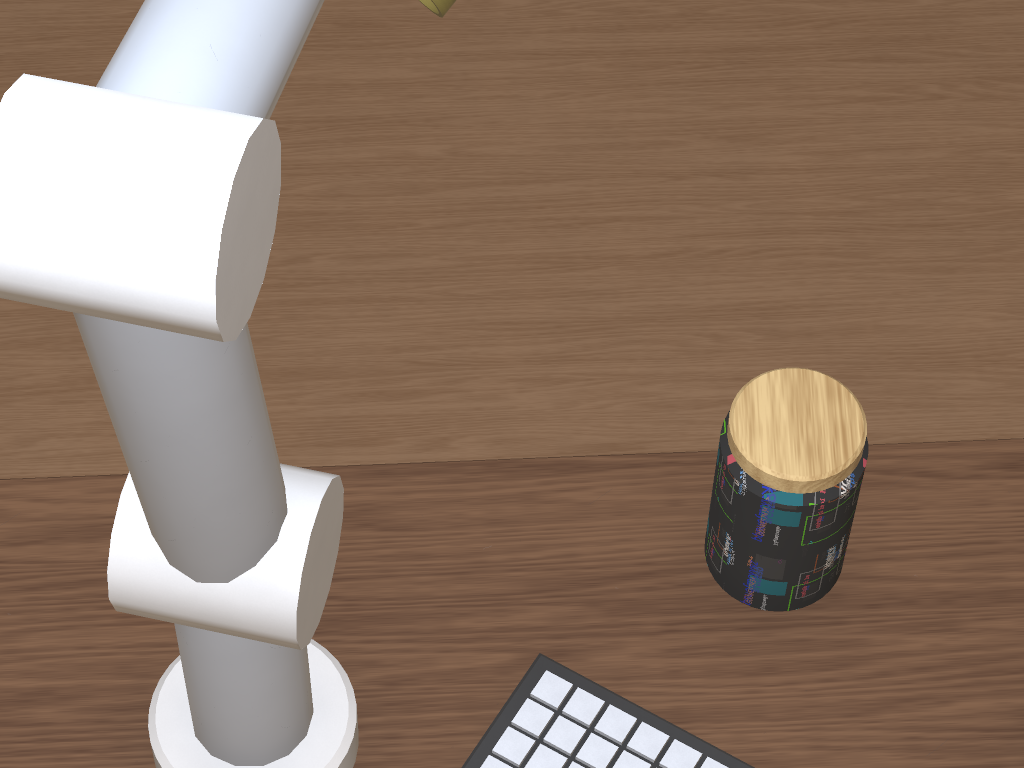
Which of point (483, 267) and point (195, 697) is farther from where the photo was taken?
point (483, 267)

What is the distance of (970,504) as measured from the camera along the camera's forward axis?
1417 mm

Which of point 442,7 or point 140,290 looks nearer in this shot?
point 140,290

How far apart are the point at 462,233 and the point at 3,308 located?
0.46 meters

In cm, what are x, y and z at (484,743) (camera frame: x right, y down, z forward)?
(-1.4, 18.3, 131.1)

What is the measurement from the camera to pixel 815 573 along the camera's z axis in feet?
4.41

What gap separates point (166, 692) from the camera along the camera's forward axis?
1303mm

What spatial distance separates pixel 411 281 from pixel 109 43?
17.71 inches

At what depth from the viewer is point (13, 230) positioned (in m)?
0.87

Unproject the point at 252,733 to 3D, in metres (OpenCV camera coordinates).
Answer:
(-0.126, 0.170, 1.252)

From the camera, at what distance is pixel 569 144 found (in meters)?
2.64

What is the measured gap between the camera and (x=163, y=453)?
39.82 inches

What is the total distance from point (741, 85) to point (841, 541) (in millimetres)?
1409

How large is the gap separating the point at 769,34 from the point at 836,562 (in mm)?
1457

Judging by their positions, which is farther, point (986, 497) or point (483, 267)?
point (483, 267)

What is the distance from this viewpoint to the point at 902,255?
2562mm

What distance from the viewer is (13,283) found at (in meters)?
0.89
